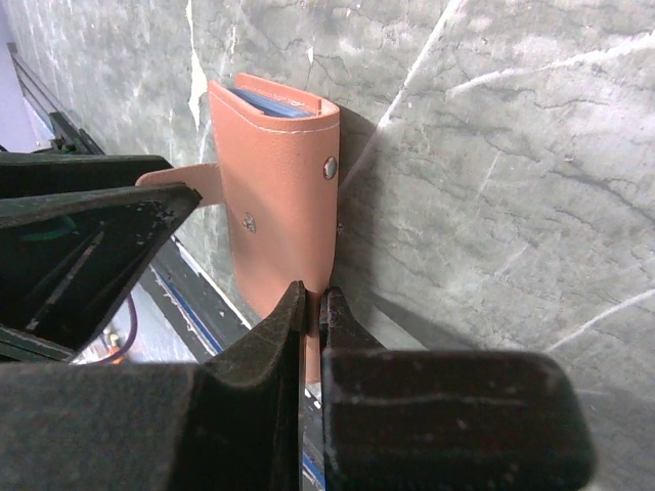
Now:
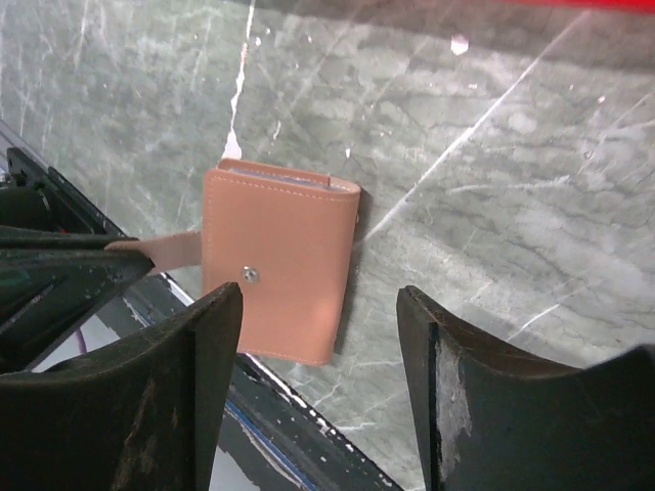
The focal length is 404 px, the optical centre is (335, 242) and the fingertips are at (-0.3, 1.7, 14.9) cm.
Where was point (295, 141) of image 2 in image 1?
[252, 52]
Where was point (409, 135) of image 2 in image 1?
[385, 3]
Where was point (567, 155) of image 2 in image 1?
out of view
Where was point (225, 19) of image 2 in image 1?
out of view
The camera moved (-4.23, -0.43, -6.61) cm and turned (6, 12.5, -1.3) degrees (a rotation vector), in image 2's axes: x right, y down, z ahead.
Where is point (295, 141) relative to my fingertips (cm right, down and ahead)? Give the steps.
Same point in image 1: (252, 52)
Lens distortion: small
Without the rotation = (252, 52) rotated by (-6, -12.5, 1.3) degrees = (164, 88)
Disparity in x = 164 - 295 = -131 px
Pixels from centre = 164 - 335 = -171 px
Depth = (focal length * move right - pixels from centre * move ahead) / disparity = (404 * (-4.23) - (-171) * (-6.61)) / (-131) = (-1708.92 - 1130.31) / (-131) = -2839.23 / (-131) = 21.7 cm
Right of the camera = (x - centre x) * depth / focal length = (295 - 335) * 21.7 / 404 = -2.1 cm
Down from the camera = (y - centre y) * depth / focal length = (141 - 242) * 21.7 / 404 = -5.4 cm
From the fingertips = (right, down, depth) - fingertips = (-2.1, -5.4, 21.7) - (-0.3, 1.7, 14.9) = (-1.8, -7.1, 6.8) cm
Would closing now pinch that exact spot? no
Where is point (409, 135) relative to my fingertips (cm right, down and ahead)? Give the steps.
Same point in image 1: (385, 3)
Lens distortion: small
Without the rotation = (385, 3) rotated by (-6, -12.5, 1.3) degrees = (301, 58)
Disparity in x = 301 - 409 = -108 px
Pixels from centre = 301 - 335 = -34 px
Depth = (focal length * move right - pixels from centre * move ahead) / disparity = (404 * (-4.23) - (-34) * (-6.61)) / (-108) = (-1708.92 - 224.74) / (-108) = -1933.66 / (-108) = 17.9 cm
Right of the camera = (x - centre x) * depth / focal length = (409 - 335) * 17.9 / 404 = 3.3 cm
Down from the camera = (y - centre y) * depth / focal length = (135 - 242) * 17.9 / 404 = -4.7 cm
From the fingertips = (right, down, depth) - fingertips = (3.3, -4.7, 17.9) - (-0.3, 1.7, 14.9) = (3.6, -6.4, 3.0) cm
Would closing now pinch that exact spot? no
